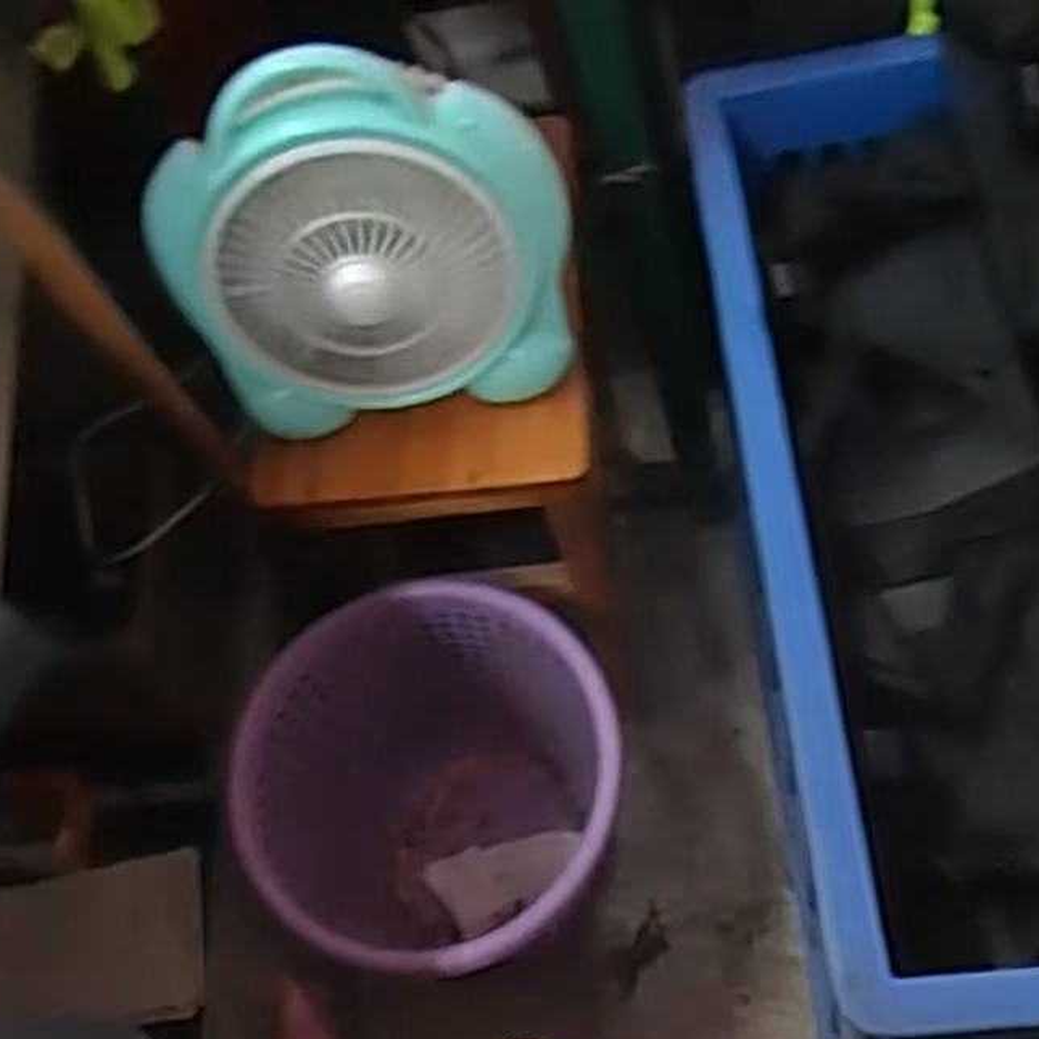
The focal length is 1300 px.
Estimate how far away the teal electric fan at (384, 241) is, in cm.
78.2
